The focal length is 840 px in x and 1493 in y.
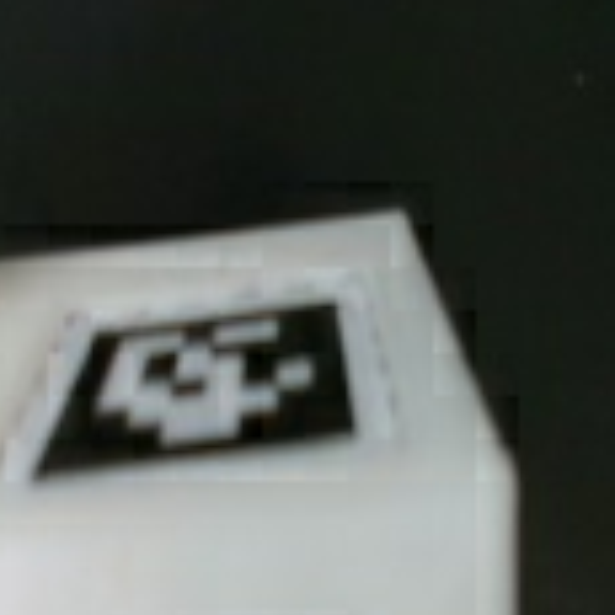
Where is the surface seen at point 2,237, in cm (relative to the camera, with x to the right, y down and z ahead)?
(-4.8, -0.6, 13.4)

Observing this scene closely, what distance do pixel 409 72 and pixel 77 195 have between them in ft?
0.174

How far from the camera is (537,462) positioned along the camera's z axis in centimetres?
14.4

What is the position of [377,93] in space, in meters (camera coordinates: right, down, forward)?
(0.011, -0.019, 0.132)

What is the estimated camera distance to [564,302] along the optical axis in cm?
13.9

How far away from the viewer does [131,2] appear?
0.424 ft

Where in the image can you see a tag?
[216,387]

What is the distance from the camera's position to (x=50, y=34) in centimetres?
12.9

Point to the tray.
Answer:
(29, 601)

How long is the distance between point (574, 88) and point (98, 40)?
0.074 m

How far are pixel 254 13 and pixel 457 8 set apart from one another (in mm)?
31

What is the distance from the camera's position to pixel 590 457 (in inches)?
5.67

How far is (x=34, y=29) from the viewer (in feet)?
0.424

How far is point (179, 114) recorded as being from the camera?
0.132 meters

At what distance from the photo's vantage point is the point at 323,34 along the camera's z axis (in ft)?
0.429
